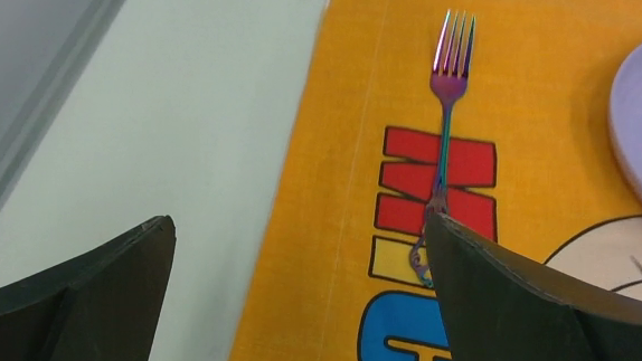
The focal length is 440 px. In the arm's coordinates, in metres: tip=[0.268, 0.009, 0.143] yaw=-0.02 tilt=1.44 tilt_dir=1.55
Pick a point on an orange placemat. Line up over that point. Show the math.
Orange placemat: at (340, 329)
Where the gripper would land: (307, 314)
Gap right in the picture: about 0.019 m
Gap up in the picture: about -0.009 m
Picture right, in the arm's axes = (cos(yaw), sin(yaw)) = (cos(-0.02), sin(-0.02)) = (1.000, -0.020)
Picture up, in the arm's axes = (-sin(yaw), cos(yaw)) = (0.020, 1.000)
Move = gap right * picture right + gap up * picture up = 0.019 * (1.000, -0.020) + (-0.009) * (0.020, 1.000) = (0.019, -0.009) m
New position = tip + move = (0.268, 0.009) + (0.019, -0.009) = (0.287, 0.000) m
Length of the move = sqrt(0.019^2 + (-0.009)^2) = 0.021 m
Lined up to begin with (within 0.02 m)? 0.021 >= 0.02, so no
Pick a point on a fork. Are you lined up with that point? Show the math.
Fork: at (447, 83)
Where the gripper would land: (307, 314)
Gap right in the picture: about 0.106 m
Gap up in the picture: about 0.163 m
Picture right, in the arm's axes = (cos(yaw), sin(yaw)) = (cos(-0.02), sin(-0.02)) = (1.000, -0.020)
Picture up, in the arm's axes = (-sin(yaw), cos(yaw)) = (0.020, 1.000)
Move = gap right * picture right + gap up * picture up = 0.106 * (1.000, -0.020) + 0.163 * (0.020, 1.000) = (0.109, 0.161) m
New position = tip + move = (0.268, 0.009) + (0.109, 0.161) = (0.377, 0.170) m
Length of the move = sqrt(0.109^2 + 0.161^2) = 0.194 m
Lined up (within 0.02 m)? 0.194 >= 0.02, so no
